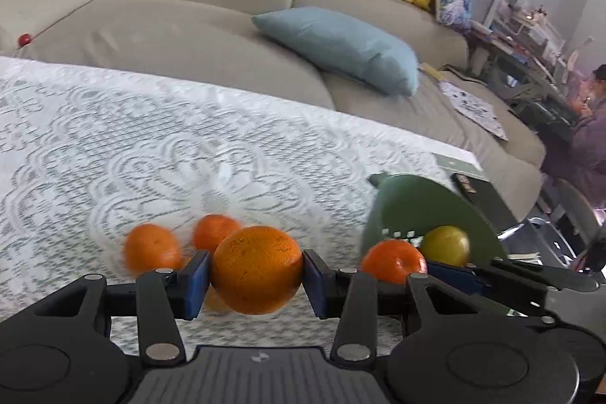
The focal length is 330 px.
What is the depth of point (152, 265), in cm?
23.6
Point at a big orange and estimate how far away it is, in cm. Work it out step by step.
Location: (256, 269)
Endpoints: (212, 270), (301, 270)
Size in pixels = 301 − 212 = 89 px
Real size ≈ 3.8 cm
Depth = focal length × real size ÷ size in pixels = 330 × 3.8 ÷ 89 = 14.1 cm
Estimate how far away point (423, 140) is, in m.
0.654
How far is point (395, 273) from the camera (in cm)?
16.8
